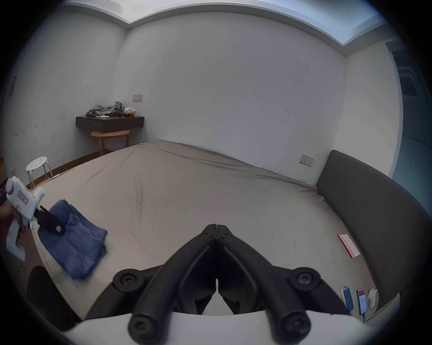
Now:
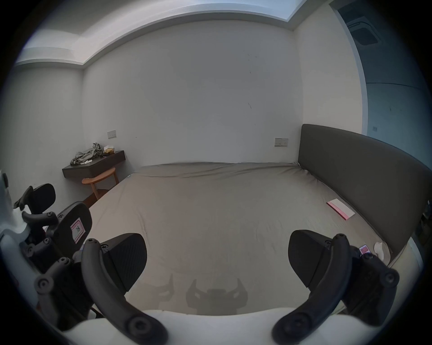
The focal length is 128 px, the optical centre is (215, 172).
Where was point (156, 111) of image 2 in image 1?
[191, 87]
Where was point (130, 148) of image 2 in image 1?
[152, 117]
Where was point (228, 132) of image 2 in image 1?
[258, 132]
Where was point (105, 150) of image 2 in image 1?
[125, 111]
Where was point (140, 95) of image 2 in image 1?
[179, 67]
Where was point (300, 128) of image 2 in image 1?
[328, 152]
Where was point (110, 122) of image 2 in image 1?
[140, 85]
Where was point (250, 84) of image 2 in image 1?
[294, 93]
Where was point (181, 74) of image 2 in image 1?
[228, 60]
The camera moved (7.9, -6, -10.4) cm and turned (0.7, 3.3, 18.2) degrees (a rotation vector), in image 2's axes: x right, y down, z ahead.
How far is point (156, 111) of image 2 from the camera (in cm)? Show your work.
Same point in image 1: (191, 87)
Lens distortion: too large to triangulate
Estimated depth ≈ 125.8 cm
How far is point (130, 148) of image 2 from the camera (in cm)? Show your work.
Same point in image 1: (152, 117)
Lens distortion: too large to triangulate
Estimated depth ≈ 143.3 cm
